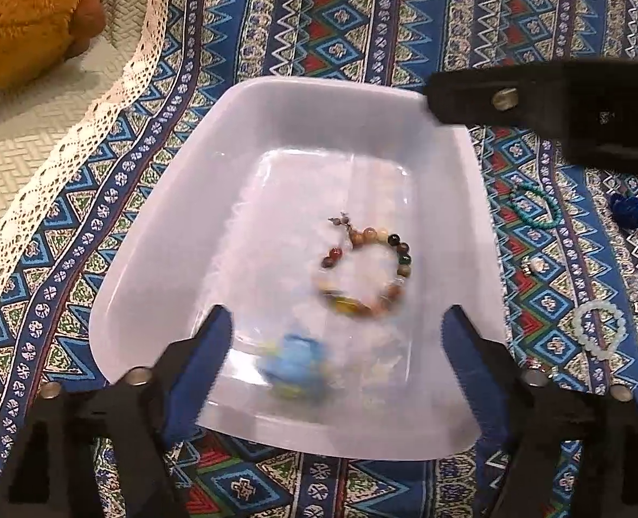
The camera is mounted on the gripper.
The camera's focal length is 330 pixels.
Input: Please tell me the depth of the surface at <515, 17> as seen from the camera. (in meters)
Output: 0.234 m
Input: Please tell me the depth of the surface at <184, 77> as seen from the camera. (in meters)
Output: 0.308 m
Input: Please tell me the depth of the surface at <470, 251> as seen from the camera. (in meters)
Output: 0.181 m
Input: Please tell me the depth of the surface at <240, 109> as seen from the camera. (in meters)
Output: 0.266 m
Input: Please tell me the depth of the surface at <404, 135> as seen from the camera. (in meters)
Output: 0.286 m
